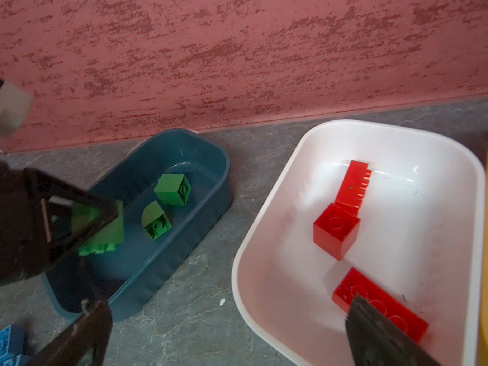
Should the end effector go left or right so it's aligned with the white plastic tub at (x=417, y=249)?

right

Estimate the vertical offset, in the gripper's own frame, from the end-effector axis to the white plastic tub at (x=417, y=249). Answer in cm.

down by 8.3 centimetres

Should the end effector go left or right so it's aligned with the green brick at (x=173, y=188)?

left

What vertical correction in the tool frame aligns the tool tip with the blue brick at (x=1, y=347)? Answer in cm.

down by 19.6 centimetres

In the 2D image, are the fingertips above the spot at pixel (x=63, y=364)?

yes

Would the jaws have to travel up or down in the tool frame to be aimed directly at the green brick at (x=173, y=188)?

down

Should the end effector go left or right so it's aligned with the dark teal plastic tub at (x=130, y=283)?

left

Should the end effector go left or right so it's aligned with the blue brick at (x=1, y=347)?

left

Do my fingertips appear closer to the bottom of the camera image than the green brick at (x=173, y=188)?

yes

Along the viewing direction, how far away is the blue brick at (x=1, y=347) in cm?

27.2 centimetres

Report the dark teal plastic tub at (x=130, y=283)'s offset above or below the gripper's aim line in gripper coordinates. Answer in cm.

down by 10.4 centimetres

